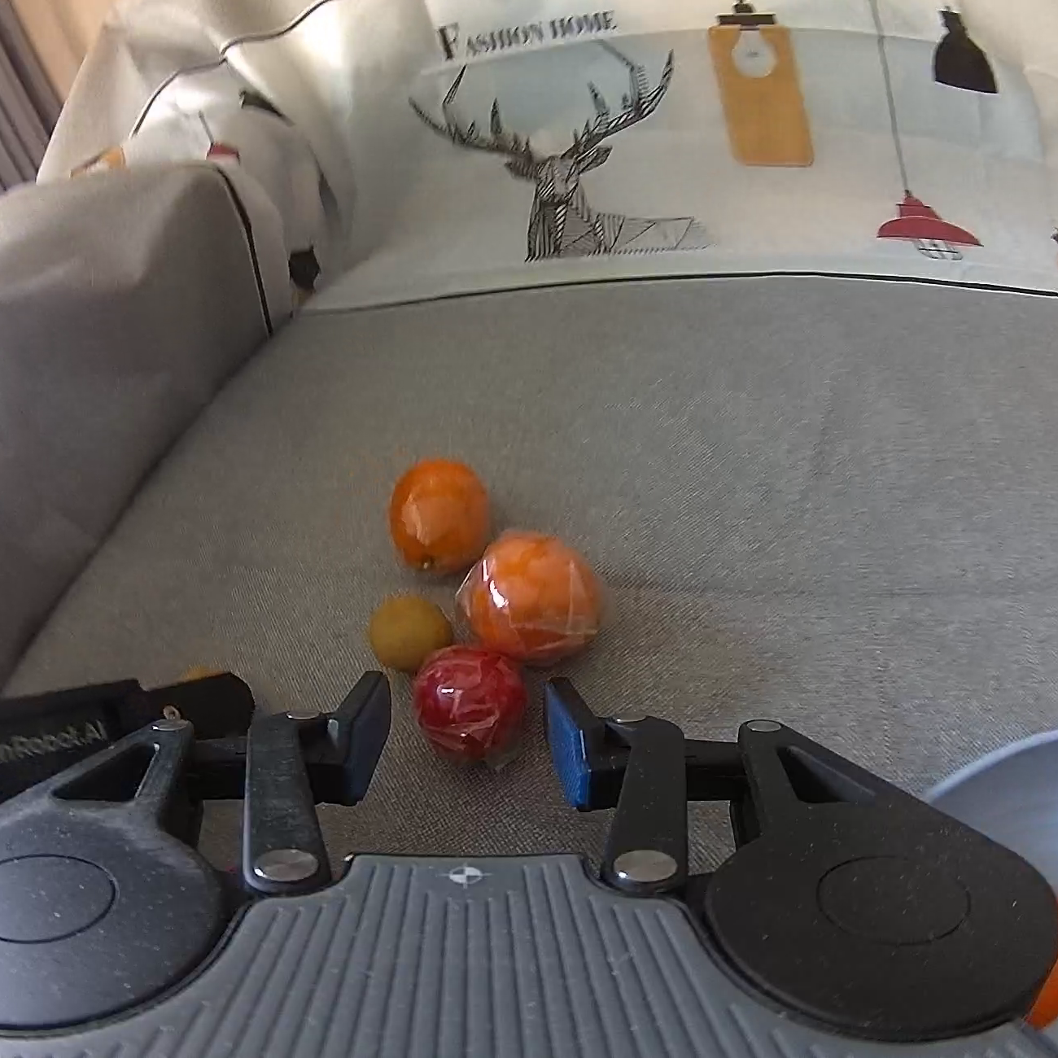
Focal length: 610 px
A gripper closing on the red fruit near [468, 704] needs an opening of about 0.031 meters.
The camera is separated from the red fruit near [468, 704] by 0.153 meters.
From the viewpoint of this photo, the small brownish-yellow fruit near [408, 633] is 0.178 meters away.
